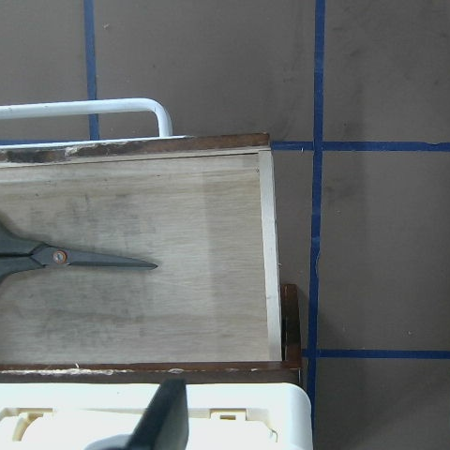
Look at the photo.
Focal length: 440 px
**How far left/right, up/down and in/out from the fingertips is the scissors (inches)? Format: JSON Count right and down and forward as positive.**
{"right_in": -9.5, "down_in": -0.6, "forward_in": 7.8}

